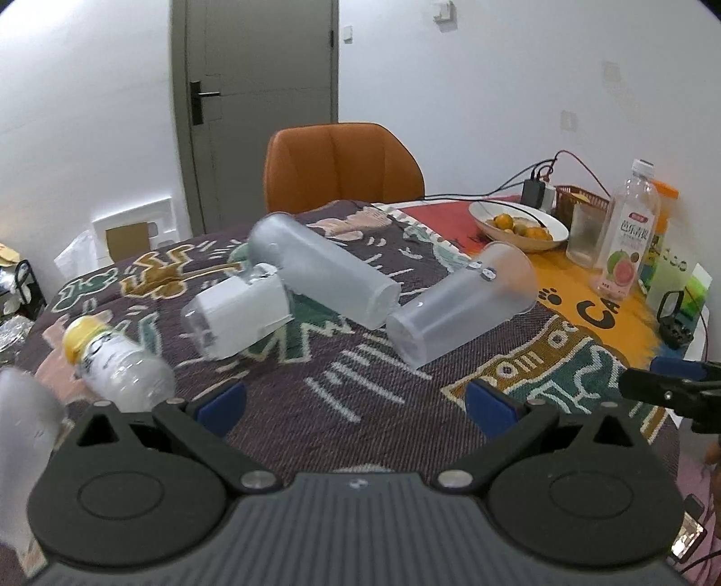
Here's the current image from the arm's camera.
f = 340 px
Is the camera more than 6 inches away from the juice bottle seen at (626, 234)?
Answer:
yes
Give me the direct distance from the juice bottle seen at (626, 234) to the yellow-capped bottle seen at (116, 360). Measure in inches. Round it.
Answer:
24 inches
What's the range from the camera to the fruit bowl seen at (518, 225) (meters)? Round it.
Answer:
0.56 meters
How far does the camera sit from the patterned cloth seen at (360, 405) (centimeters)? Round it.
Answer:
27 centimeters
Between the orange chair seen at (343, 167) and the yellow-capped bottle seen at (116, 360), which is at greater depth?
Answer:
the orange chair
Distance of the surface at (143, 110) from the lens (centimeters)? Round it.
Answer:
113 centimeters
